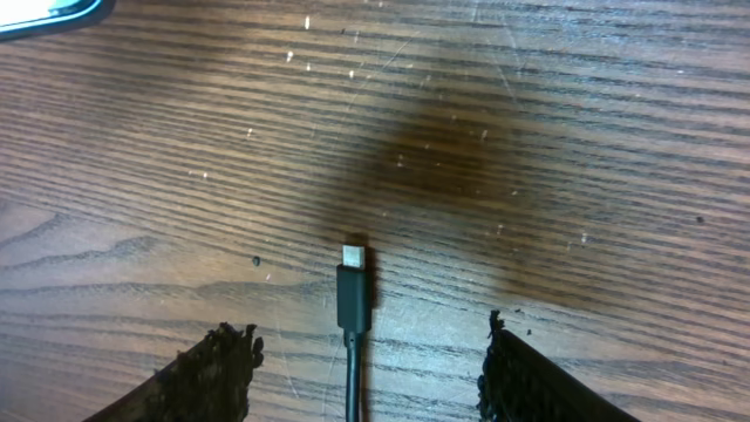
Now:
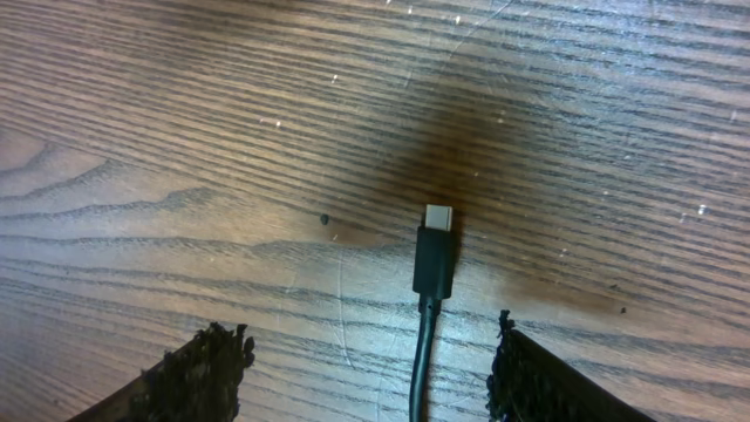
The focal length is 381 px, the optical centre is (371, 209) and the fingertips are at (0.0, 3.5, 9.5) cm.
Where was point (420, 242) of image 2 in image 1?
[338, 279]
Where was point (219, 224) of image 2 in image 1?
[164, 269]
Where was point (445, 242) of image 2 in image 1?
[360, 279]
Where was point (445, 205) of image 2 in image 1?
[358, 245]
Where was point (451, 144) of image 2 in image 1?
[360, 188]
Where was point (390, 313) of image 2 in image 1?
[326, 344]
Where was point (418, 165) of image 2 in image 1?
[333, 208]
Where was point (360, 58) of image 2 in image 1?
[270, 112]
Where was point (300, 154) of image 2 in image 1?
[227, 202]
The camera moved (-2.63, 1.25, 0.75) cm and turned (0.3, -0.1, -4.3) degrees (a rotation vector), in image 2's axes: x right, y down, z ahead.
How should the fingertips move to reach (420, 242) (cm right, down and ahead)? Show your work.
Match in image 1: (338, 279)
Lens distortion: small
With the camera's turn undone = (338, 279) rotated by (-0.3, 0.1, 4.3) degrees = (333, 278)
Parallax in x = 333 - 420 = -87 px
Pixels from centre = 333 - 371 = -38 px
Depth = (focal length * move right - pixels from centre * move ahead) / parallax = (381 * (-2.63) - (-38) * 0.75) / (-87) = (-1002.03 - (-28.5)) / (-87) = -973.53 / (-87) = 11.2 cm
Right of the camera = (x - centre x) * depth / focal length = (420 - 371) * 11.2 / 381 = 1.4 cm
Down from the camera = (y - centre y) * depth / focal length = (242 - 209) * 11.2 / 381 = 1.0 cm
From the fingertips = (right, down, depth) - fingertips = (1.4, 1.0, 11.2) - (0.0, 3.5, 9.5) = (1.4, -2.5, 1.7) cm
Is that point where the fingertips would close? no
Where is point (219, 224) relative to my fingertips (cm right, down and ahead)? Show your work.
Match in image 1: (164, 269)
Lens distortion: small
With the camera's turn undone = (164, 269) rotated by (-0.3, 0.1, 4.3) degrees = (161, 255)
Parallax in x = 161 - 219 = -58 px
Pixels from centre = 161 - 371 = -210 px
Depth = (focal length * move right - pixels from centre * move ahead) / parallax = (381 * (-2.63) - (-210) * 0.75) / (-58) = (-1002.03 - (-157.5)) / (-58) = -844.53 / (-58) = 14.6 cm
Right of the camera = (x - centre x) * depth / focal length = (219 - 371) * 14.6 / 381 = -5.8 cm
Down from the camera = (y - centre y) * depth / focal length = (224 - 209) * 14.6 / 381 = 0.6 cm
From the fingertips = (right, down, depth) - fingertips = (-5.8, 0.6, 14.6) - (0.0, 3.5, 9.5) = (-5.8, -2.9, 5.1) cm
Is that point where the fingertips would close? no
